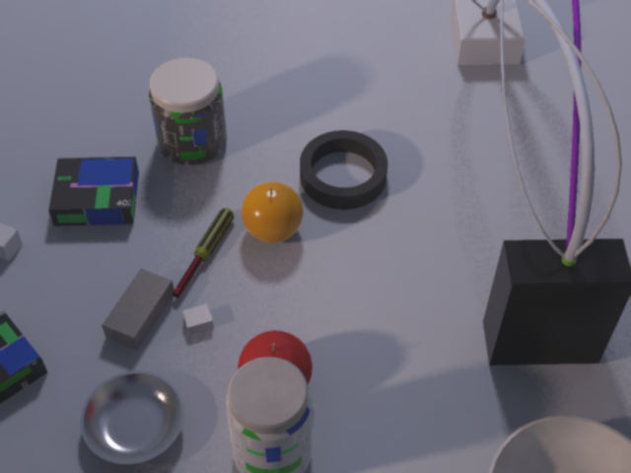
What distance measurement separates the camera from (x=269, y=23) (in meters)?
1.307

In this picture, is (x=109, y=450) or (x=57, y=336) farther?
(x=57, y=336)

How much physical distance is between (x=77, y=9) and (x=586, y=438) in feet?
2.835

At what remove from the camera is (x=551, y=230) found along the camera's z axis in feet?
3.591

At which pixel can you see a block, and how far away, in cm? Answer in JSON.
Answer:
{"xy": [198, 318], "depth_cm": 100.5}

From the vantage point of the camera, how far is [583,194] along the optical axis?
845mm

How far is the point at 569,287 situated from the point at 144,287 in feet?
1.410

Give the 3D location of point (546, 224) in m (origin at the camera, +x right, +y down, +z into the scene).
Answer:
(0.261, -0.014, 1.100)

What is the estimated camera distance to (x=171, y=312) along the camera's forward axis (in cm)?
102.7

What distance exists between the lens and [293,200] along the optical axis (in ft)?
3.443

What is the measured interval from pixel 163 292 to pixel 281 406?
246 millimetres

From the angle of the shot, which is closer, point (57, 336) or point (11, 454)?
point (11, 454)

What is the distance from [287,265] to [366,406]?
189mm

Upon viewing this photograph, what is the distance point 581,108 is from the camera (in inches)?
33.83

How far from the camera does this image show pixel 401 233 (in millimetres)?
1092

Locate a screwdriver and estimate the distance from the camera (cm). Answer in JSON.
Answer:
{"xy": [206, 246], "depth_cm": 105.9}

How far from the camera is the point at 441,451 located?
932 millimetres

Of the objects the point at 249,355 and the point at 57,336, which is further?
the point at 57,336

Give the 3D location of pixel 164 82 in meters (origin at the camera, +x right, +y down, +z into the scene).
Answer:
(-0.169, -0.173, 1.091)
